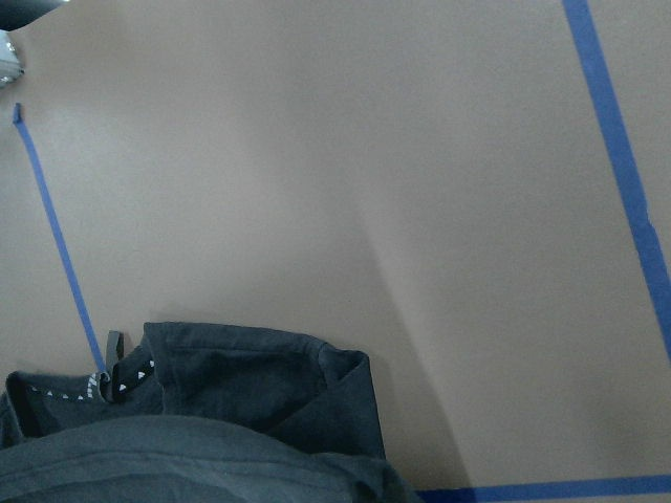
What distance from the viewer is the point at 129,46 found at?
0.345 m

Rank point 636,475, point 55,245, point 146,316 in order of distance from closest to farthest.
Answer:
point 636,475, point 146,316, point 55,245

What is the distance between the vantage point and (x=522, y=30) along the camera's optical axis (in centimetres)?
24.4

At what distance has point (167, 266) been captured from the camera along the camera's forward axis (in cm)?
35.6

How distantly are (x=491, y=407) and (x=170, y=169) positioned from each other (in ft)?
0.858

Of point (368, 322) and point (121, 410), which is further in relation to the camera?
point (121, 410)

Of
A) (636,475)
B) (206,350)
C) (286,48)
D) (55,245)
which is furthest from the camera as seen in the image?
(55,245)

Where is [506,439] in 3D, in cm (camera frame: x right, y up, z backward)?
(9.6, -10.7, -27.3)

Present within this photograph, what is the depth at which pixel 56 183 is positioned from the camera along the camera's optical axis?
393 mm

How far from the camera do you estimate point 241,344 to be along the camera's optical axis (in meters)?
0.326

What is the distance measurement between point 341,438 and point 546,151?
208 mm

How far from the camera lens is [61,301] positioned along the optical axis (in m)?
0.408

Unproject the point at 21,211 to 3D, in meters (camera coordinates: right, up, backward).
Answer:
(-0.270, 0.033, -0.414)

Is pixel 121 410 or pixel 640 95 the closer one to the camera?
pixel 640 95

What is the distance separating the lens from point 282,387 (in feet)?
1.054

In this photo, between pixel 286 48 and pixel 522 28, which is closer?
pixel 522 28

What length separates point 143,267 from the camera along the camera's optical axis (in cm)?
36.5

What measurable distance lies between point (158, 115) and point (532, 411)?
0.306 m

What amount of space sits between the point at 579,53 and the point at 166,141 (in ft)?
0.860

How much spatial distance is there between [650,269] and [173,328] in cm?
29.7

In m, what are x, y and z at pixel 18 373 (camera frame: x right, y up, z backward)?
(-0.285, -0.111, -0.432)

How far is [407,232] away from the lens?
28.1cm

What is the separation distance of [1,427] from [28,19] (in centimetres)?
36.6
